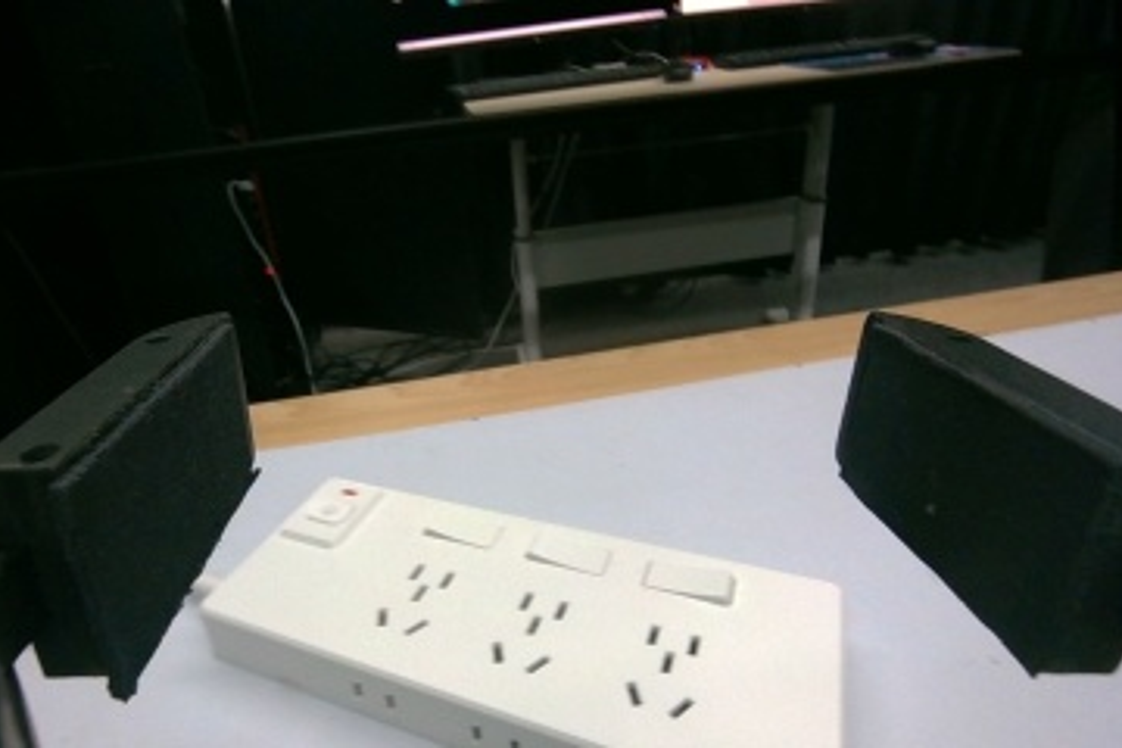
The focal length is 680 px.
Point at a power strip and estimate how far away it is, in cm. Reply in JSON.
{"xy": [512, 631], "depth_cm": 22.6}
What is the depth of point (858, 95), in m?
1.177
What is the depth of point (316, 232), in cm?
207.7
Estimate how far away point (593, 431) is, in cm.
37.9
